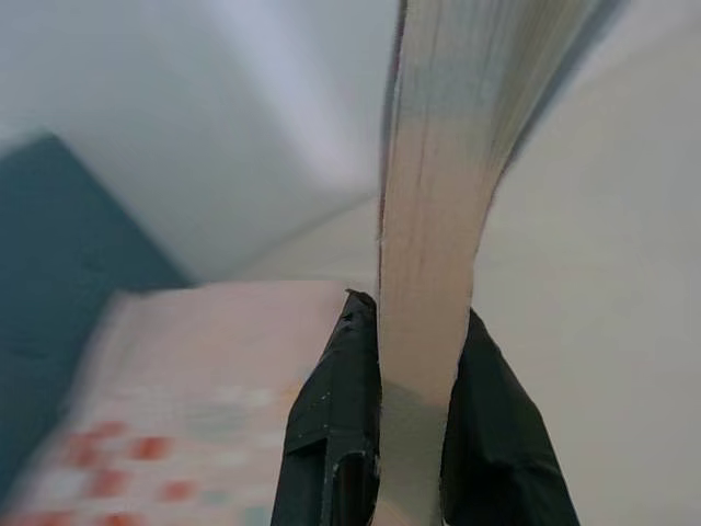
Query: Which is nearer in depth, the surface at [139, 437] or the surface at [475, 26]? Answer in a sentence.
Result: The surface at [475, 26] is closest.
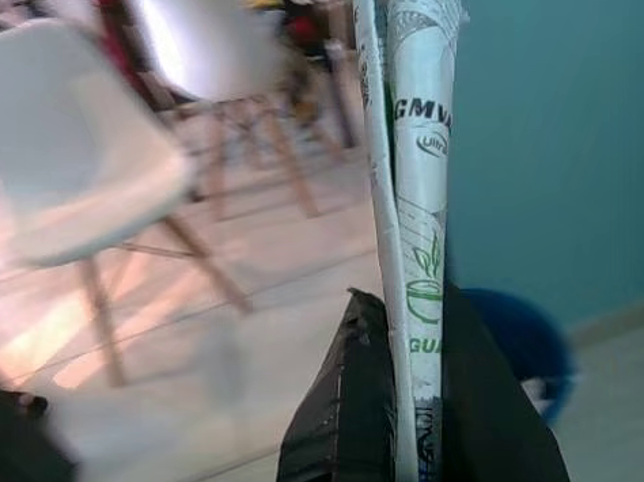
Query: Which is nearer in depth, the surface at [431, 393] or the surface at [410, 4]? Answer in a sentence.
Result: The surface at [431, 393] is closest.
